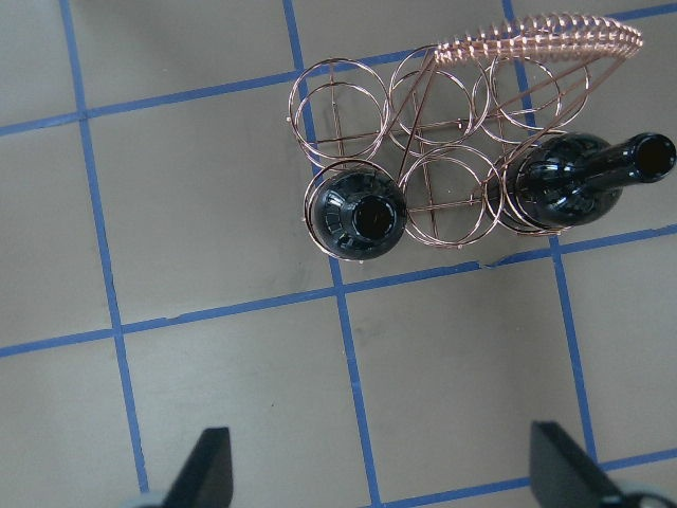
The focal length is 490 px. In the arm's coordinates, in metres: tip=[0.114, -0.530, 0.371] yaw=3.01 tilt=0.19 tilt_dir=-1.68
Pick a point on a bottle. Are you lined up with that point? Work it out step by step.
Bottle: pixel (358, 212)
Going straight down, the gripper lands at: (355, 333)
Gap right in the picture ≈ -0.001 m
Gap up in the picture ≈ 0.090 m
Picture right, in the arm's axes = (cos(yaw), sin(yaw)) = (cos(3.01), sin(3.01)) = (-0.991, 0.131)
Picture up, in the arm's axes = (-sin(yaw), cos(yaw)) = (-0.131, -0.991)
Move = gap right * picture right + gap up * picture up = -0.001 * (-0.991, 0.131) + 0.090 * (-0.131, -0.991) = (-0.011, -0.089) m
Goal = tip + move = (0.114, -0.530) + (-0.011, -0.089) = (0.103, -0.619) m
Distance to move = sqrt((-0.011)^2 + (-0.089)^2) = 0.090 m
Lined up (within 0.02 m)? 0.090 >= 0.02, so no
